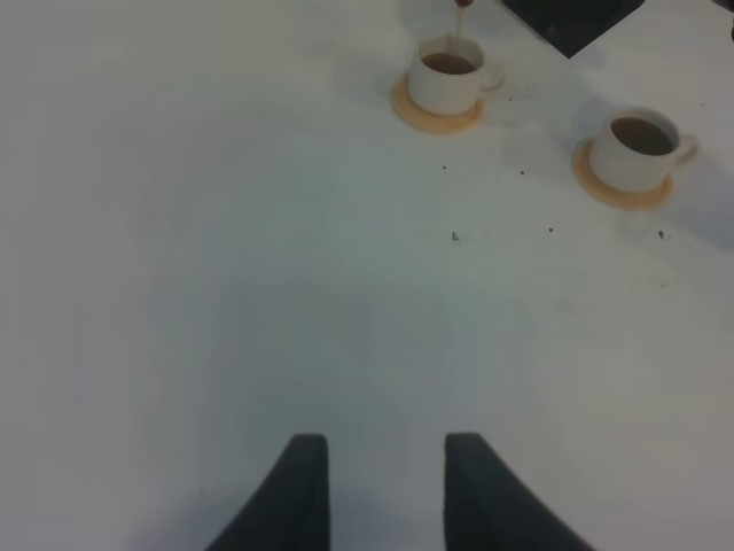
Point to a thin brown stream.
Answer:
(459, 24)

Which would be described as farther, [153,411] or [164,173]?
[164,173]

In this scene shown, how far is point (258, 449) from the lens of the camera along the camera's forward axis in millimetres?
342

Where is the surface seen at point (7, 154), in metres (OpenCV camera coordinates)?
(-0.238, -0.082, 0.457)

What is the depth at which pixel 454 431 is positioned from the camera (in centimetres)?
35.4

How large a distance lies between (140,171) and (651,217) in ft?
1.10

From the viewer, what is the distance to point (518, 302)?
1.342ft

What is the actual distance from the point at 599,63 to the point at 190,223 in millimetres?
351

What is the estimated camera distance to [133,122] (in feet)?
1.59

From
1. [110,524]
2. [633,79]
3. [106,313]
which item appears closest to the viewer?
[110,524]

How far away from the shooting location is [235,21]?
0.56 m

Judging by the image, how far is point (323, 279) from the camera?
1.343ft

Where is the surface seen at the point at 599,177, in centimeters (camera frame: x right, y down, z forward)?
(15.4, -7.0, 47.6)

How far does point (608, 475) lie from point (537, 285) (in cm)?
11.9

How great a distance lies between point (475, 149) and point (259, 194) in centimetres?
15.6

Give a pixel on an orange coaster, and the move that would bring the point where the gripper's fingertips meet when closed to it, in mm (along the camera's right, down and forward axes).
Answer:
[403,106], offset (19, -159, 393)

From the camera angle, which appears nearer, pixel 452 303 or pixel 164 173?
pixel 452 303

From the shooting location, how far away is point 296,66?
0.54m

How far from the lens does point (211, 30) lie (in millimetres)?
553
